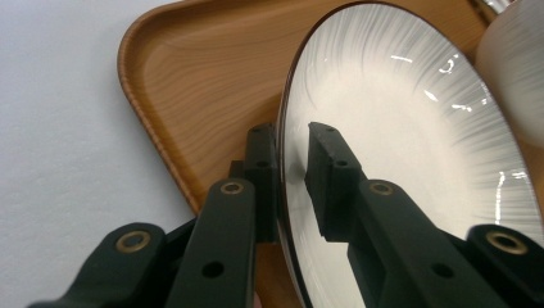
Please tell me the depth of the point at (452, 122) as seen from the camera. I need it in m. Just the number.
0.174
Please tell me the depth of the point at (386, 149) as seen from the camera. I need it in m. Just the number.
0.156
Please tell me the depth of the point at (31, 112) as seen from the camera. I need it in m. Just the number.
0.105
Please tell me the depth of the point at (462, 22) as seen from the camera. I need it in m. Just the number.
0.237
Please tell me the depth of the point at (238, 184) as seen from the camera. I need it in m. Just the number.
0.075
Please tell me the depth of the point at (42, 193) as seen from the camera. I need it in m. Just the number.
0.100
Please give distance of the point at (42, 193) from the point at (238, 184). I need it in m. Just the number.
0.079
